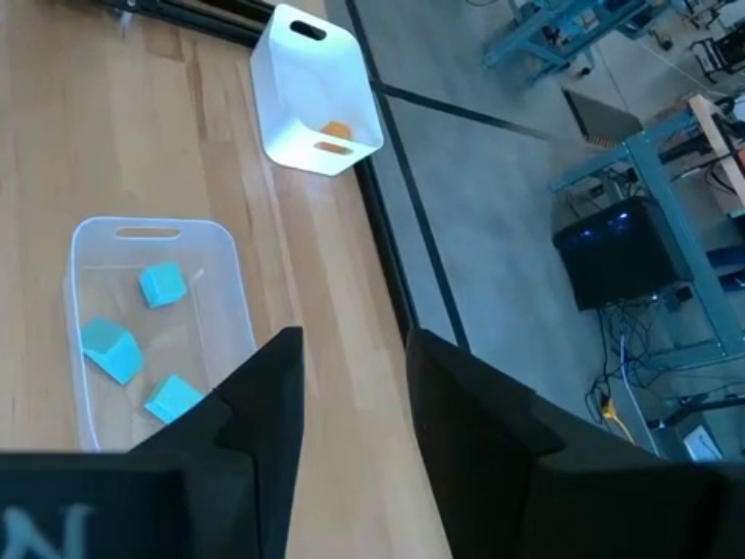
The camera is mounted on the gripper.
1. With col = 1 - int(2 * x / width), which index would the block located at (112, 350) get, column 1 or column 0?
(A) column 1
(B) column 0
A
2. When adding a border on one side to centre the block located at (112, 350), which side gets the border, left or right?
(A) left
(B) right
A
